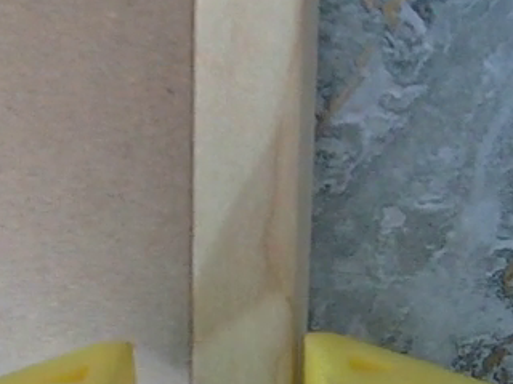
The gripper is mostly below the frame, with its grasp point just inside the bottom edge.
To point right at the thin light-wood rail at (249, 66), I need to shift 0.4 cm to the right and 4.3 cm up.
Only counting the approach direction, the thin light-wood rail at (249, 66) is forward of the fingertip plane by 1.2 cm.
